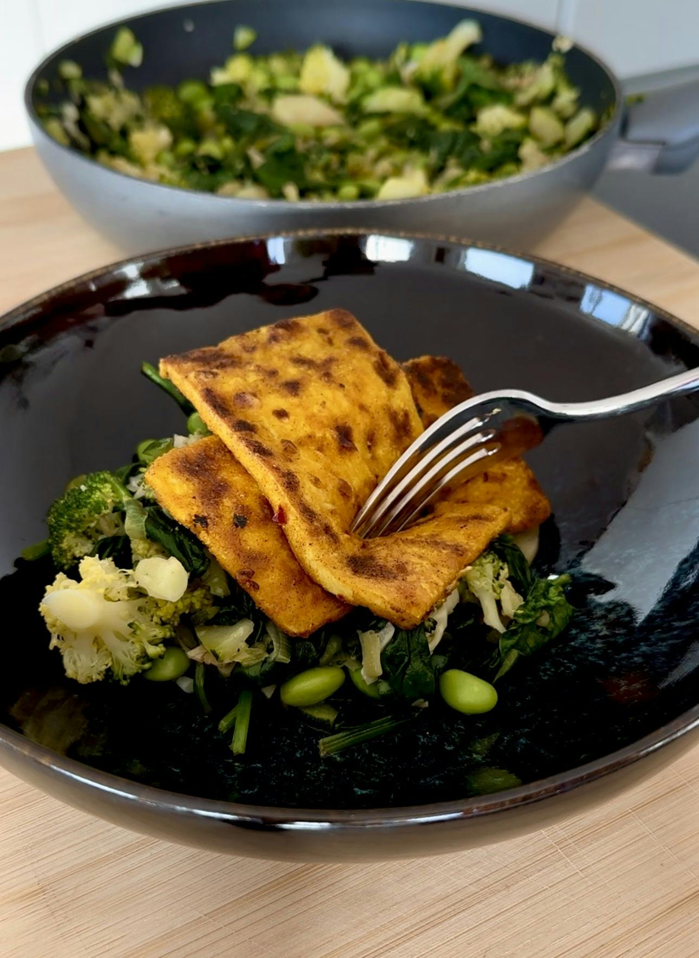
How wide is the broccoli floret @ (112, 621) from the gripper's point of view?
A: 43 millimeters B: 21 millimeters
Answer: A: 43 millimeters
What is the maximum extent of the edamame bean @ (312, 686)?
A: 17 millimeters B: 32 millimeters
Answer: A: 17 millimeters
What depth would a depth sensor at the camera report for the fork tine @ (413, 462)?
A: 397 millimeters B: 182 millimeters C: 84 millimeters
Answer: A: 397 millimeters
